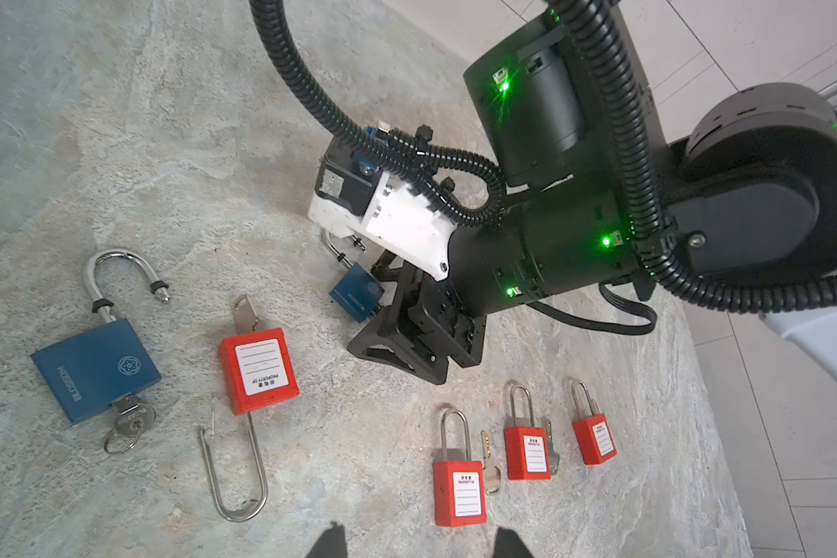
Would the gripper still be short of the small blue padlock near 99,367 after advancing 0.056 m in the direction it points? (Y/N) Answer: Y.
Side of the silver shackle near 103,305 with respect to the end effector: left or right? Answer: left
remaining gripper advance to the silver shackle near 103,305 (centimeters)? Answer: 14.7
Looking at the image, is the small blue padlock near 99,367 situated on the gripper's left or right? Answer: left
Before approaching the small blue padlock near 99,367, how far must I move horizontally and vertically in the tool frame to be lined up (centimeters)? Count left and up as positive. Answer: (16.8, -3.0)
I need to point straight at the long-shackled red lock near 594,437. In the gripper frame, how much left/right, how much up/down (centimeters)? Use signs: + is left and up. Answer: (-20.0, -22.0)
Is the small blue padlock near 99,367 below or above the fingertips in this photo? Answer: Above.
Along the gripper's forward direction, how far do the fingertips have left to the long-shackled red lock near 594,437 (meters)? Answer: 0.277
